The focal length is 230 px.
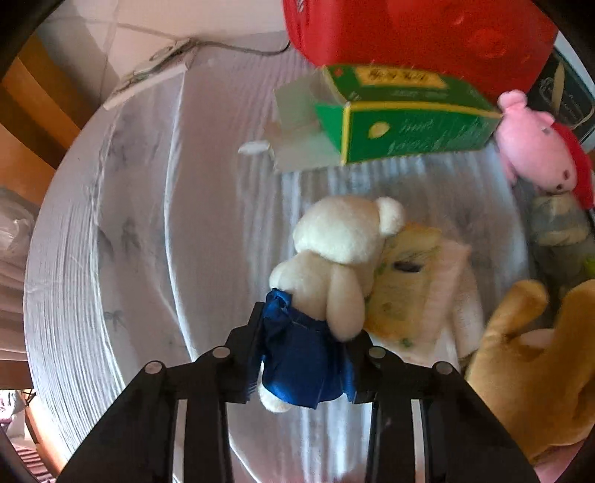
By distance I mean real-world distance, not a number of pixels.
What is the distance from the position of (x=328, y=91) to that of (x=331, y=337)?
0.141 m

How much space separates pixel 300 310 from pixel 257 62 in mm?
252

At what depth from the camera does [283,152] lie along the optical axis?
151 millimetres

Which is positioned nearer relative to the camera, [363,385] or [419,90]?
[363,385]

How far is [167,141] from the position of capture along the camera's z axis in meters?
0.164

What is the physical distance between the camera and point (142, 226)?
14.5 cm

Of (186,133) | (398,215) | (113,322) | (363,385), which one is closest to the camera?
(363,385)

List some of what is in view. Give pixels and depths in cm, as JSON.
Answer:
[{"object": "white-covered tabletop", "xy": [141, 208], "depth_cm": 14.9}, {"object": "green box", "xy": [405, 119], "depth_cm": 11.7}]

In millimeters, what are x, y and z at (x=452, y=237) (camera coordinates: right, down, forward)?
(107, -7, 129)

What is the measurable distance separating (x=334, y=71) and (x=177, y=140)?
0.453 ft

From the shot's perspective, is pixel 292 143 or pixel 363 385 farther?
pixel 292 143

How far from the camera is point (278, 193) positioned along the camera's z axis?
0.144 m

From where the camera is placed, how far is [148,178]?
0.156 m

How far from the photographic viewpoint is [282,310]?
0.303 ft

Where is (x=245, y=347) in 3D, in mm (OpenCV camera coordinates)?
(-19, 38, 81)

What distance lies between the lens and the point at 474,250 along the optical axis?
125mm

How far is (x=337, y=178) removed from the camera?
0.474ft

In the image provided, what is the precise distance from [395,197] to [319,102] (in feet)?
0.274
